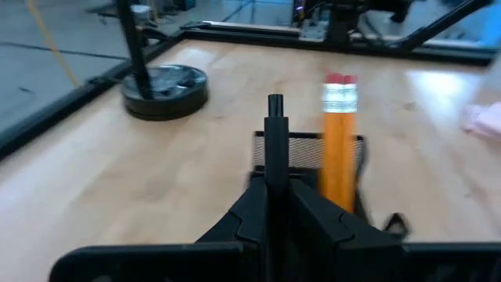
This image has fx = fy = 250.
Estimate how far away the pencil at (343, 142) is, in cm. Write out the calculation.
True size ≈ 1.4 cm
Endpoints: (323, 142), (355, 143)
Size in the image = √((355 - 323)² + (143 - 142)²) = 32 px
Distance = focal length × true size / size in the image = 250 × 1.4 / 32 = 10.9 cm
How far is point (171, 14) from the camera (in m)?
3.934
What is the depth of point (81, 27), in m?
3.498
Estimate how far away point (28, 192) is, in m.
0.240
